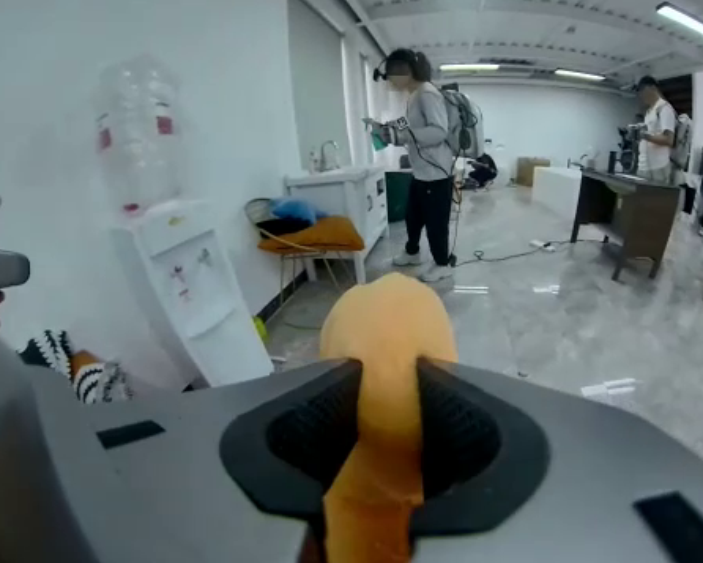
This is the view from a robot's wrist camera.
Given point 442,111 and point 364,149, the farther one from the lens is point 364,149.
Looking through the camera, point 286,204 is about 1.30 m away.
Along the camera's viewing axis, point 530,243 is 1.95 m out.
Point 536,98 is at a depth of 3.27 m.
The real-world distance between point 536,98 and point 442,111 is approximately 5.08 m.
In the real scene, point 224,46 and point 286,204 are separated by 0.95 m, point to point.
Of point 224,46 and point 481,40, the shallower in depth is point 224,46.
